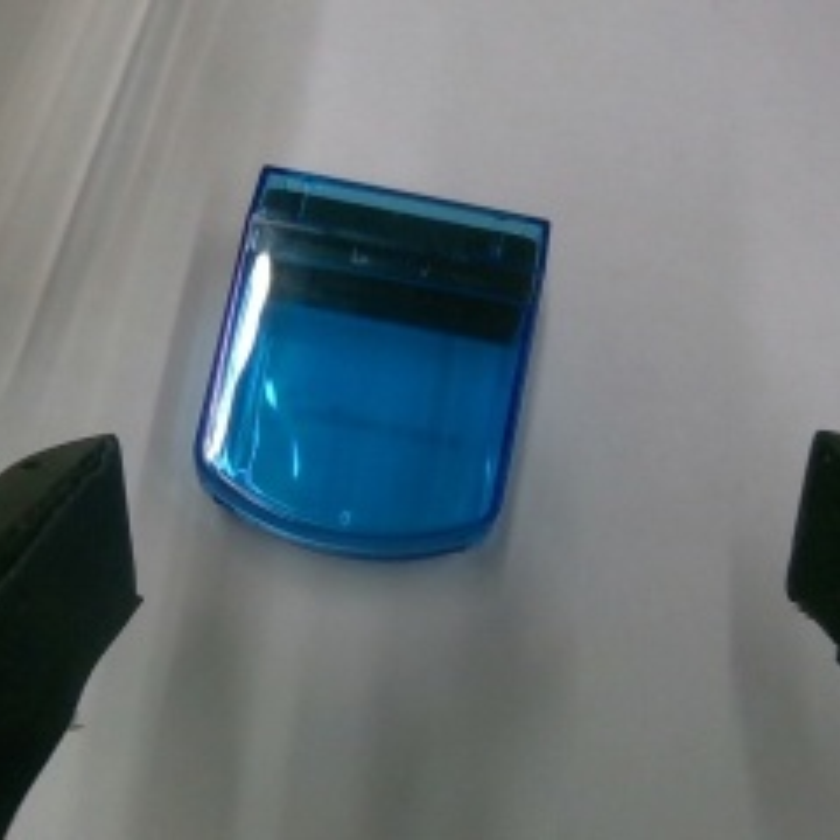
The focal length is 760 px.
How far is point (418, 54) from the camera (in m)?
0.165
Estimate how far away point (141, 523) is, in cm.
13.1
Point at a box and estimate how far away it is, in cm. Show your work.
Pixel: (372, 362)
Edge pixels: (334, 549), (402, 195)
Size in the image = √((402 − 334)² + (549 − 195)²) = 360 px
Real size ≈ 6.1 cm
Distance from the camera = focal length × real size ÷ size in the image = 760 × 6.1 ÷ 360 = 12.9 cm
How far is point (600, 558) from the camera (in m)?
0.139
